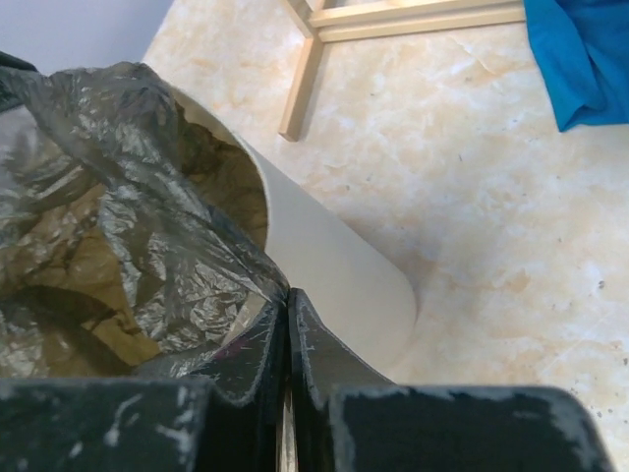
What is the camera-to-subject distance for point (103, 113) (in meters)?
0.177

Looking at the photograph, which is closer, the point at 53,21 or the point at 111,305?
the point at 111,305

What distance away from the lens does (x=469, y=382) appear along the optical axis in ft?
1.164

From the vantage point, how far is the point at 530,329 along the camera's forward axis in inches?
13.53

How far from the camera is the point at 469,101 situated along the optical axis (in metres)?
0.418

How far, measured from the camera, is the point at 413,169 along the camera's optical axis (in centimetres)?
42.7

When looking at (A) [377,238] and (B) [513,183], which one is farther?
(A) [377,238]

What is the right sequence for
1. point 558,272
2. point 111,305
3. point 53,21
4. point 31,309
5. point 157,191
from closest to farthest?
point 157,191 → point 31,309 → point 111,305 → point 558,272 → point 53,21

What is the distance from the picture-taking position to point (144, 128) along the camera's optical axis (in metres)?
0.168

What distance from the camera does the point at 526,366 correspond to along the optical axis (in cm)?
33.8

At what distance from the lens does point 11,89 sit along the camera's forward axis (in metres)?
0.217

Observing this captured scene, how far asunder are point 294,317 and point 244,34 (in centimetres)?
58.9

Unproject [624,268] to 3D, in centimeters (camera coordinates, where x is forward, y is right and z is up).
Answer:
(32.5, 23.4, -2.5)

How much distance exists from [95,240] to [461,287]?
0.976ft

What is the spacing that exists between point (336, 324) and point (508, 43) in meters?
0.339

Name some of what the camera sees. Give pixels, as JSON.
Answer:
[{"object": "bag", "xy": [109, 226]}, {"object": "bin wall", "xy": [325, 265]}]

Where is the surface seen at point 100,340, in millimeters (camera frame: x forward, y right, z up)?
(285, -147, -72)

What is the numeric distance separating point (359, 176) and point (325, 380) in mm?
392
